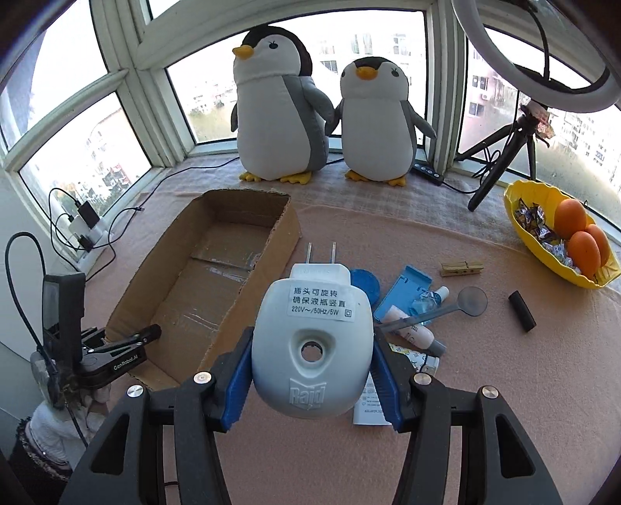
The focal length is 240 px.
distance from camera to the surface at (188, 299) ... 0.287 m
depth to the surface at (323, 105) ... 0.319 m
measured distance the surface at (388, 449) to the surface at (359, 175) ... 0.393 m
